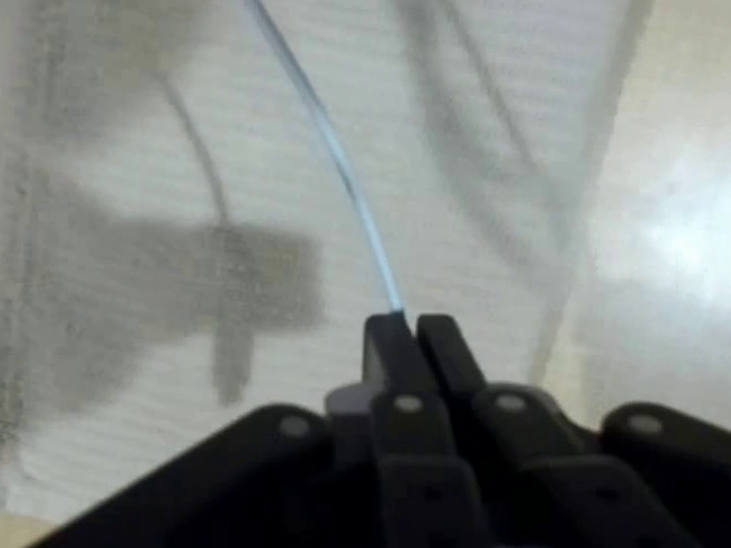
What's the z-distance of the towel at pixel (132, 448) from the camera in inches?
10.5
Measure pixel (23, 28) to the towel at pixel (132, 448), straight line. (in inches)
5.5
what is distance of pixel (450, 98) to the camera
(in inches)
10.2
distance camera pixel (23, 28)
(in inches)
9.8
Work out how far pixel (681, 268) is from the camera's viewpoint. (in inches)
10.8
